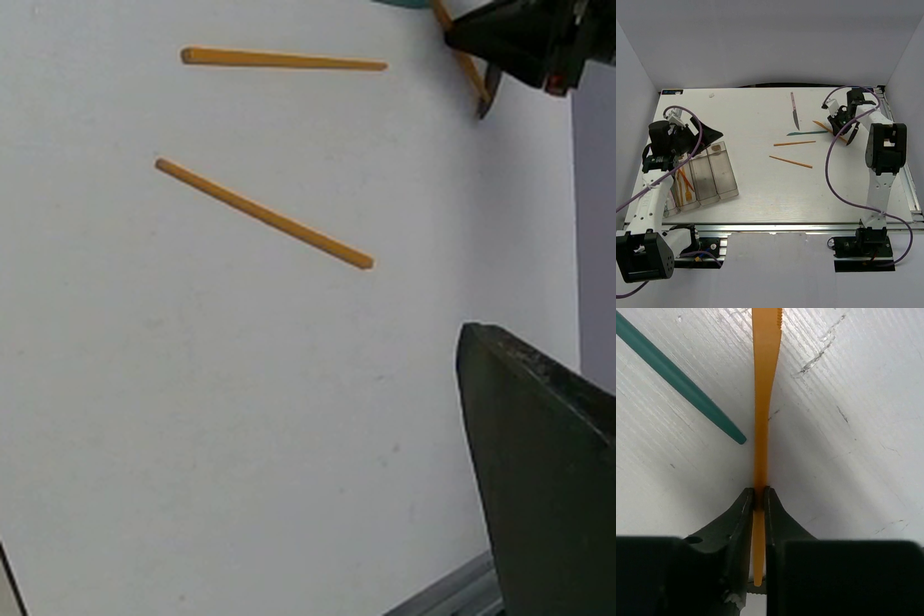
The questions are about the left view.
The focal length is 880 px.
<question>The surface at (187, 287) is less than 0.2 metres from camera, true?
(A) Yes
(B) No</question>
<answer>B</answer>
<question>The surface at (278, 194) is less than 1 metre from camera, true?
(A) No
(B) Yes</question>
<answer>B</answer>
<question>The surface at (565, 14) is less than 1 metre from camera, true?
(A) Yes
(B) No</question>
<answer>A</answer>
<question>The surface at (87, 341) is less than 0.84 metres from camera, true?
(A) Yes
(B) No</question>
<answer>A</answer>
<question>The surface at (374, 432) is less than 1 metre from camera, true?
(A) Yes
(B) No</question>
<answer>A</answer>
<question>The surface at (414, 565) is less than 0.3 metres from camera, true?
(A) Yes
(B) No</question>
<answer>B</answer>
